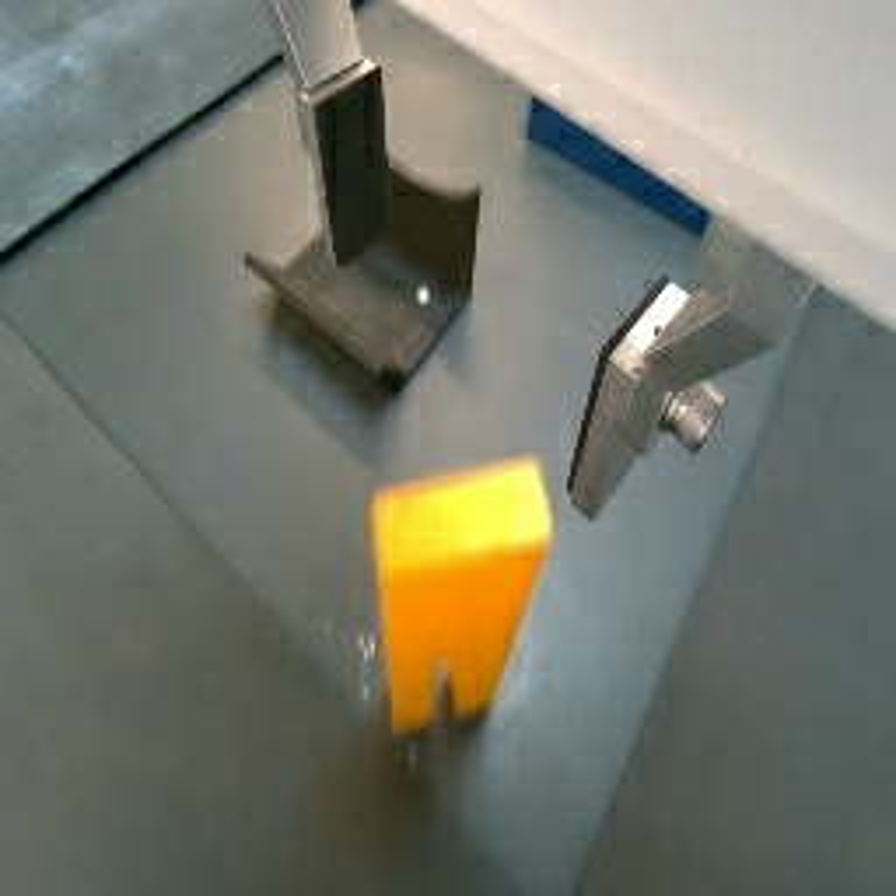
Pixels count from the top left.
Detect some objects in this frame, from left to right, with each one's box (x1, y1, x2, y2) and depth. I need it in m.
black curved bracket: [245, 164, 480, 388], 0.392 m
yellow block: [374, 458, 553, 735], 0.161 m
blue block: [528, 98, 710, 234], 0.479 m

